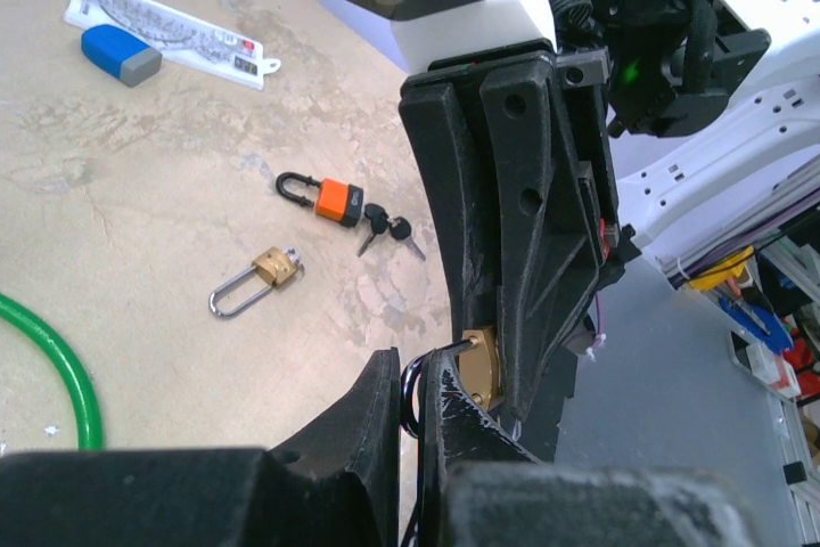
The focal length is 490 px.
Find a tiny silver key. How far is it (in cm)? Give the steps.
Position in the image: (400, 228)
Edges: (392, 220), (424, 253)
Size in the image = √((424 - 392)² + (253 - 220)²) = 46 px
Physical size ≈ 5.2 cm
Distance = focal length · physical size / size in the image = 490 · 5.2 / 46 = 55.4 cm
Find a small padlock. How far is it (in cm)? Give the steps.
Position in the image: (339, 202)
Edges: (275, 181), (361, 209)
Size in the image = √((361 - 275)² + (209 - 181)²) = 90 px
Physical size ≈ 8.5 cm
Distance = focal length · physical size / size in the image = 490 · 8.5 / 90 = 46.3 cm
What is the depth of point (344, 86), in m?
0.626
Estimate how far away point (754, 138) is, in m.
0.421
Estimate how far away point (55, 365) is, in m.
0.292
